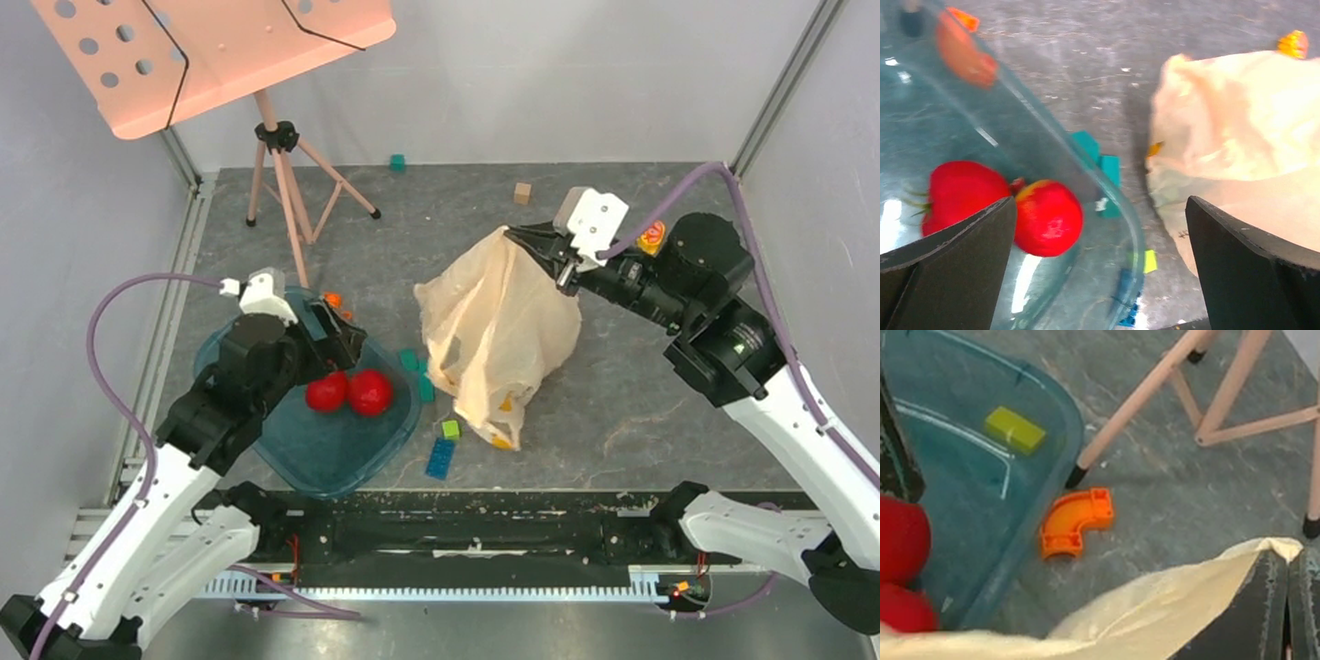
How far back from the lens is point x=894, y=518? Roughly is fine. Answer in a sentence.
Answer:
The depth is 55 cm.
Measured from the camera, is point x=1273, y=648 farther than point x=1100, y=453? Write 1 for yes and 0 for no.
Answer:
0
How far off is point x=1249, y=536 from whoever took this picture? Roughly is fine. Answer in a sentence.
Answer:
That's 71 cm.
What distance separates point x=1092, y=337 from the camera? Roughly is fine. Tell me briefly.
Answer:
Around 84 cm.
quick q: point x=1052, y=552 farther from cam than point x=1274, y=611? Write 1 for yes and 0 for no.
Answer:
1
